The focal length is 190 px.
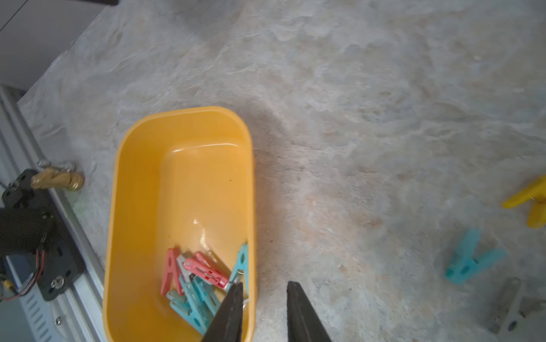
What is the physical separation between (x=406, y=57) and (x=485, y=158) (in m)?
0.143

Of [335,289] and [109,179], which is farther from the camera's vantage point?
[109,179]

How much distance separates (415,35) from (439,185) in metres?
0.183

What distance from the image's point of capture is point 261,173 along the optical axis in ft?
0.851

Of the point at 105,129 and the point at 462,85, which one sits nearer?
the point at 462,85

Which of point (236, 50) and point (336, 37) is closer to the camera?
point (336, 37)

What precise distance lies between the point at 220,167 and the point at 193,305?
161mm

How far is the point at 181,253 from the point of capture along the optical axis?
260mm

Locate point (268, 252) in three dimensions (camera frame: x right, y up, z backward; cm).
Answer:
(0.5, -8.3, -24.1)

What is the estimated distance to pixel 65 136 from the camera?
0.343 m

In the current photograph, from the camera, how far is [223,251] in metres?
0.248

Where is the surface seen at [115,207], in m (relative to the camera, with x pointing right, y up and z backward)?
(-0.170, -0.027, -0.217)

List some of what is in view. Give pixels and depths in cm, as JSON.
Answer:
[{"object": "box wall", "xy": [136, 194], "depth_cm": 24.6}, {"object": "brass fitting", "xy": [57, 178], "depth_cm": 28.9}]

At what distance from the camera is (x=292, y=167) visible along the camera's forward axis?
0.253 metres

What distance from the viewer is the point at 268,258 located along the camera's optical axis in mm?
240

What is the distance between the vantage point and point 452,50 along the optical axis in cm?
23.6

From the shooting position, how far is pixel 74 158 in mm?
329

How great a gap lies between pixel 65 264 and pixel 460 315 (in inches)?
19.94
